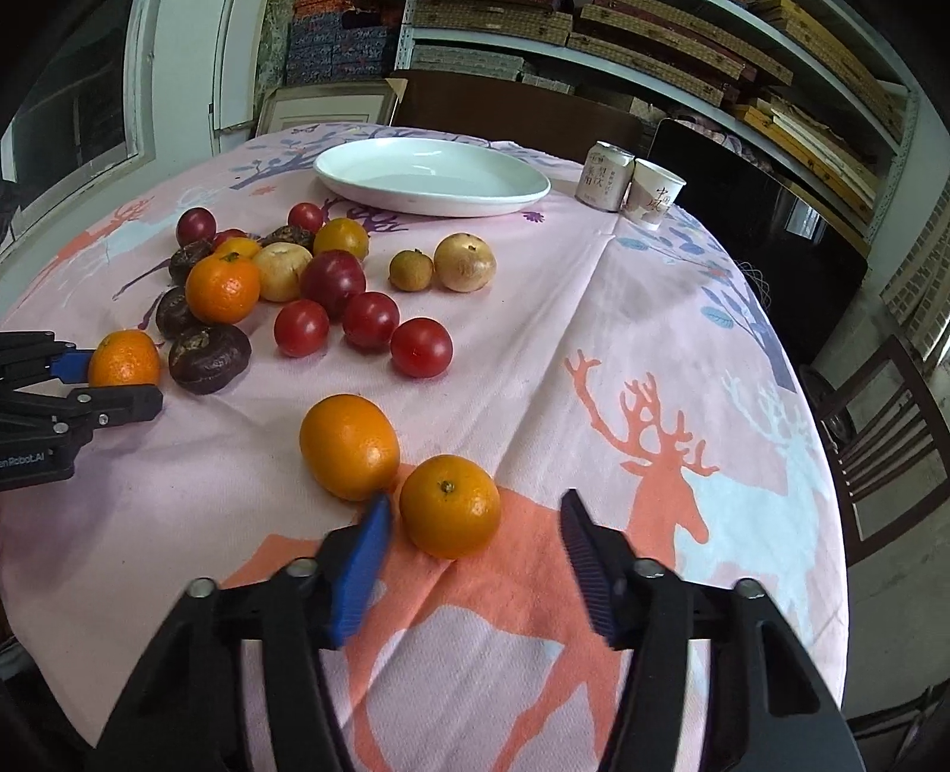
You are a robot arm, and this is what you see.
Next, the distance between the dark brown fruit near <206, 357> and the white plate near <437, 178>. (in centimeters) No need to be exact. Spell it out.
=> thirty-four centimetres
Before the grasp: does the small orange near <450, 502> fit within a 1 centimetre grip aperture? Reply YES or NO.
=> NO
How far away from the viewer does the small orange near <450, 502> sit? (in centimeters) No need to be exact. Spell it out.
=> eleven centimetres
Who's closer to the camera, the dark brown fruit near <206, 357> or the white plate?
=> the dark brown fruit
